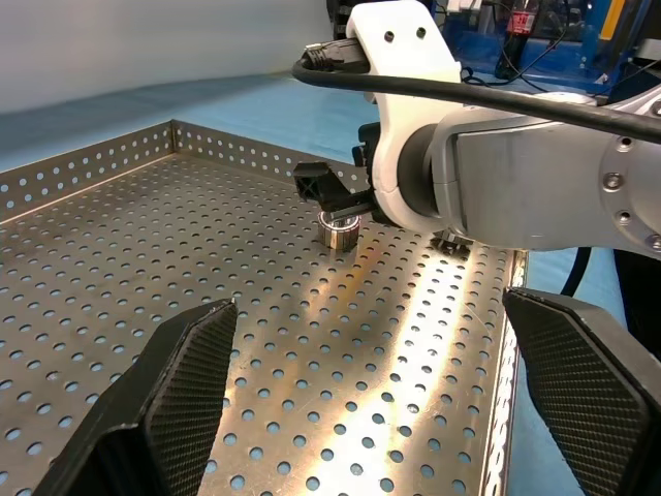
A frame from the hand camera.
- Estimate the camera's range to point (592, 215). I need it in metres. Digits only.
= 0.137
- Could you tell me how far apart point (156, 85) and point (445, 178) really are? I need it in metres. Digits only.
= 0.640
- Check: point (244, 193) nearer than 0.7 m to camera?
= Yes.
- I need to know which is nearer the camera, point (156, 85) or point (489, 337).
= point (489, 337)
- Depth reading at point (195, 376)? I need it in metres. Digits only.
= 0.077
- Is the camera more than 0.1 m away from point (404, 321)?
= Yes.
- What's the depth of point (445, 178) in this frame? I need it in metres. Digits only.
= 0.164
